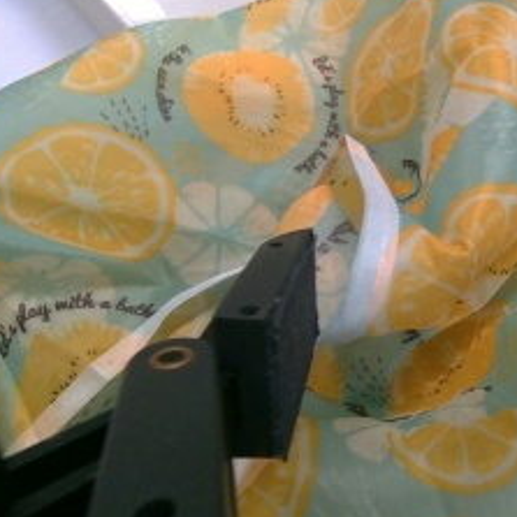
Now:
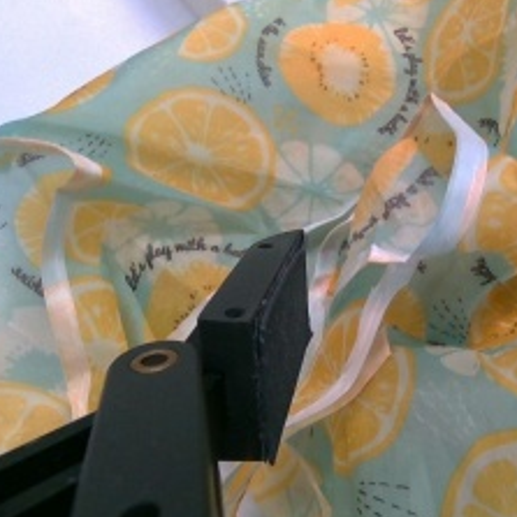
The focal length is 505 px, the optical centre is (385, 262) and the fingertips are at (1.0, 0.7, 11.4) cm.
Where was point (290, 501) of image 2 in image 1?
out of view
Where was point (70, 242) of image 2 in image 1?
out of view
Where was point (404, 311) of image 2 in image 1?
[320, 370]
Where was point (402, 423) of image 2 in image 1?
out of view
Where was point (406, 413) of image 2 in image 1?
[306, 506]
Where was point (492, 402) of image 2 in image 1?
[401, 494]
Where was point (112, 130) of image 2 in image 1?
out of view
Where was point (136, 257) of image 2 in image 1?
[5, 318]
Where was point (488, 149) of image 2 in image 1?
[399, 219]
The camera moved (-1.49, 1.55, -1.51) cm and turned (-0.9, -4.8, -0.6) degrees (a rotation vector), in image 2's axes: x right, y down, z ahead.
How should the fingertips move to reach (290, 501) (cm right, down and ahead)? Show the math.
Match in image 1: out of view, so can't triangulate
Estimated depth ≈ 16.0 cm
Right of the camera = (x − centre x) × depth / focal length = (290 − 385) × 16.0 / 505 = -3.0 cm
Down from the camera = (y − centre y) × depth / focal length = (501 − 262) × 16.0 / 505 = 7.6 cm
From the fingertips = (right, down, depth) − fingertips = (-3.0, 7.6, 16.0) − (1.0, 0.7, 11.4) = (-4.0, 6.9, 4.6) cm
Between the fingers? no
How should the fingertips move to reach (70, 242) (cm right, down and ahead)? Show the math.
Match in image 1: out of view, so can't triangulate
Estimated depth ≈ 16.5 cm
Right of the camera = (x − centre x) × depth / focal length = (70 − 385) × 16.5 / 505 = -10.3 cm
Down from the camera = (y − centre y) × depth / focal length = (242 − 262) × 16.5 / 505 = -0.7 cm
From the fingertips = (right, down, depth) − fingertips = (-10.3, -0.7, 16.5) − (1.0, 0.7, 11.4) = (-11.3, -1.4, 5.1) cm
Between the fingers? no
